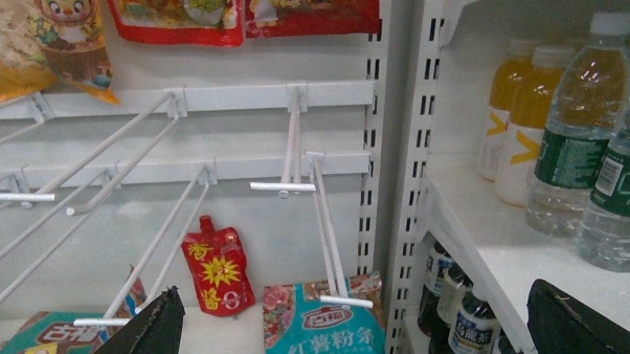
The gripper must shift which way to line up with the green label seen at (569, 161), left or right?

Looks like right.

How far ahead of the fingertips is the green label seen at (569, 161), measured along the gripper's pointing direction?

12.0 inches forward.

